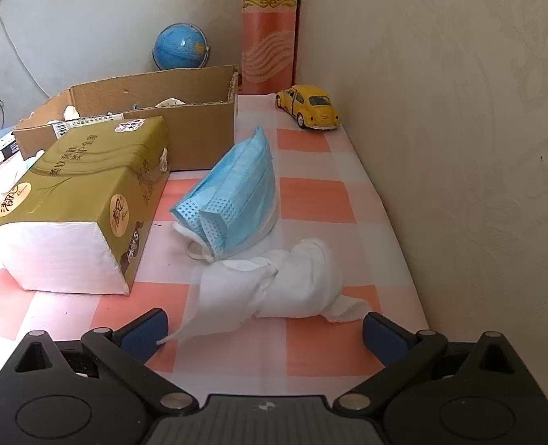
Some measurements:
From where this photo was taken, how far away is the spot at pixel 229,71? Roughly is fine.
0.32 meters
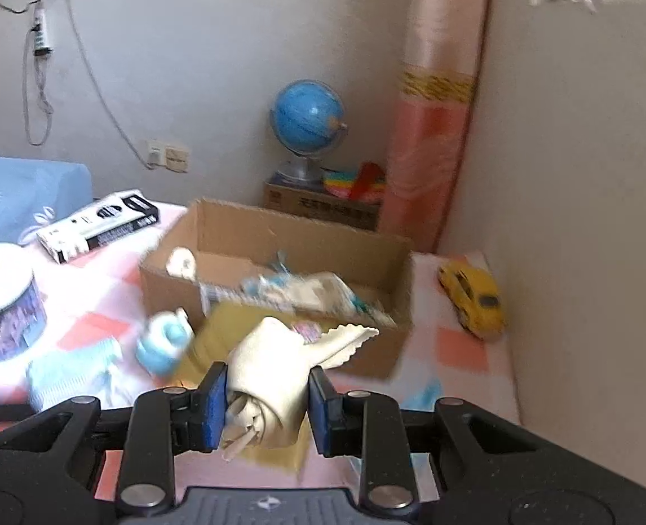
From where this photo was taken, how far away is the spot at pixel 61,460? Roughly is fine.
0.05 meters
